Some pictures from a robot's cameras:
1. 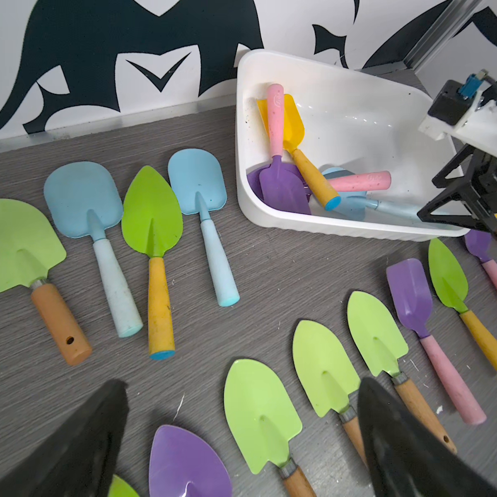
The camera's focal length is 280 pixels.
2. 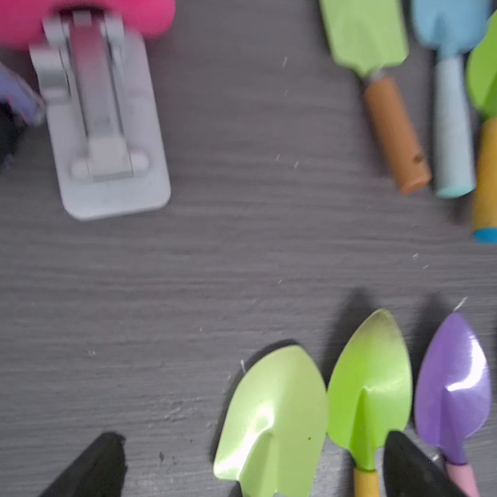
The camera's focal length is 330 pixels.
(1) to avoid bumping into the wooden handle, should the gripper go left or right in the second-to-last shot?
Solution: right
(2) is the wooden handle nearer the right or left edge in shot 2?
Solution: right
